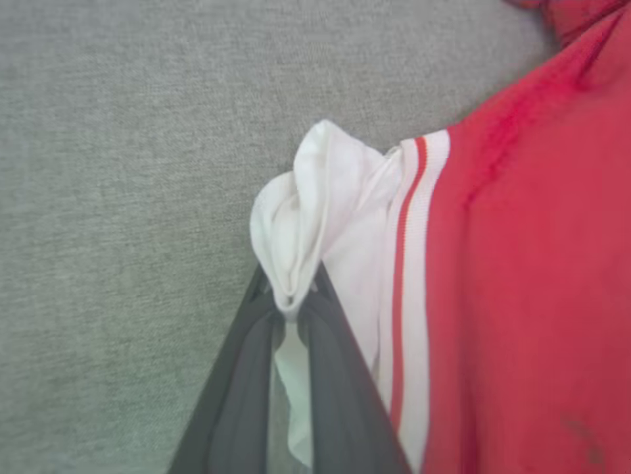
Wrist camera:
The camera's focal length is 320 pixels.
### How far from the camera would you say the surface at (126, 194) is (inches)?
Approx. 4.4 inches

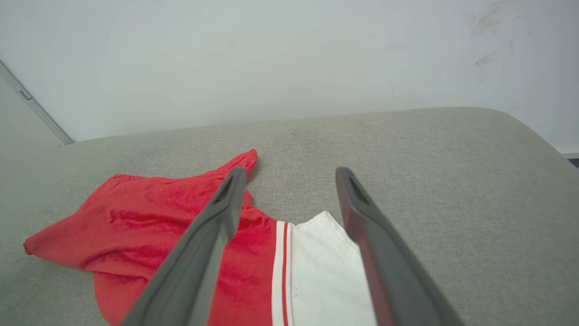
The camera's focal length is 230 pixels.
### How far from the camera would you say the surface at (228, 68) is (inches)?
Approx. 23.7 inches

